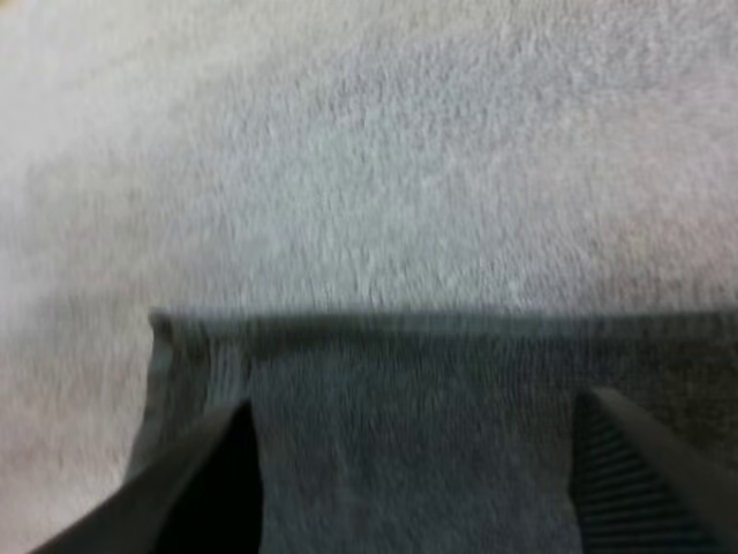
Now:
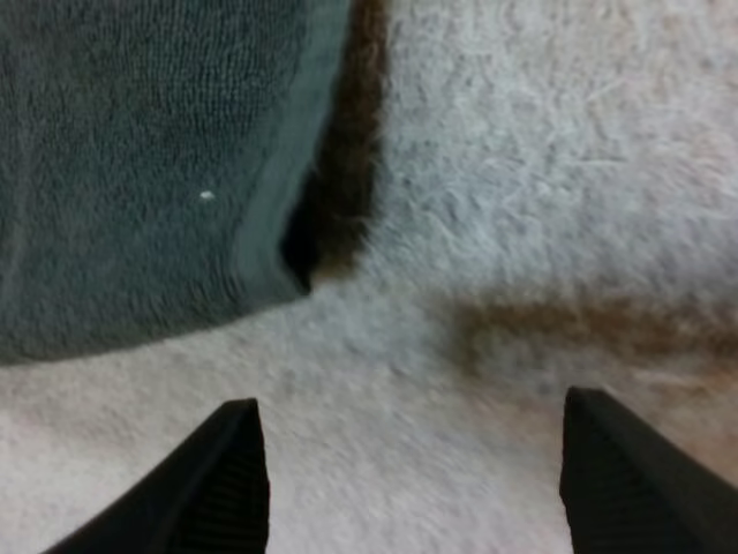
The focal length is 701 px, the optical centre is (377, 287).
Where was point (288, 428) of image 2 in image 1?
out of view
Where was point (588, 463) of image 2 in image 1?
on the gripper
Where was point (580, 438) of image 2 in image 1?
on the gripper
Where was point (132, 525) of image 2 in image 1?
on the gripper
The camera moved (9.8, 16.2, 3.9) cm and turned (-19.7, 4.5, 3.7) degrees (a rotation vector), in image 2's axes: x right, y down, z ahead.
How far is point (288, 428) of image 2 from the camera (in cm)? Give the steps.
Same point in image 1: out of view, so can't triangulate
Depth: about 20.2 cm
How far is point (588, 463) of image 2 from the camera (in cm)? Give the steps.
Same point in image 1: it moves with the camera, so can't triangulate
Depth: about 11.4 cm
